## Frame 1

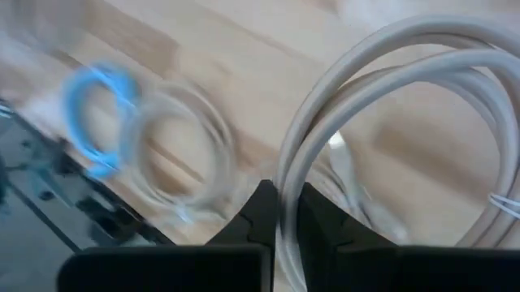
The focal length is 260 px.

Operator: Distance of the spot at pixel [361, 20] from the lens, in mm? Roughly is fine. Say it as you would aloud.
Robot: two hundred twenty-three millimetres
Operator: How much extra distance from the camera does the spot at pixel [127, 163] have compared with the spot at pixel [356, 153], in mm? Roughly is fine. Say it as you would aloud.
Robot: one hundred fifteen millimetres
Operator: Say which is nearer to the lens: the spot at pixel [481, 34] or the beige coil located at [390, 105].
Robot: the spot at pixel [481, 34]
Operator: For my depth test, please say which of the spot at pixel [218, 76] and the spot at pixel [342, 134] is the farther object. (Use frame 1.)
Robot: the spot at pixel [218, 76]
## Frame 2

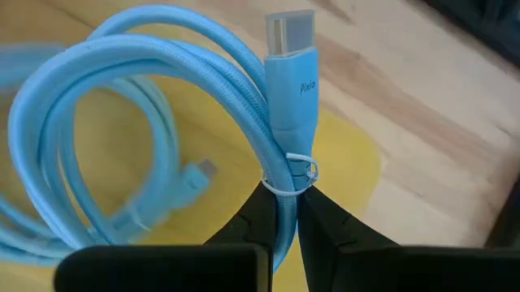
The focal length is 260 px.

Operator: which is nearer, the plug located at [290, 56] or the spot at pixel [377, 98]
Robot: the plug located at [290, 56]
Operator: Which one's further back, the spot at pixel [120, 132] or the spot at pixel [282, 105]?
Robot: the spot at pixel [120, 132]
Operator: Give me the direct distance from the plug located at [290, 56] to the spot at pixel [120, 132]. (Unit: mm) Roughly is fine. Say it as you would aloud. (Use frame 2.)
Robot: one hundred fifty millimetres
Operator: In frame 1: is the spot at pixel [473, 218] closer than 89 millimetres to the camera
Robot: nope
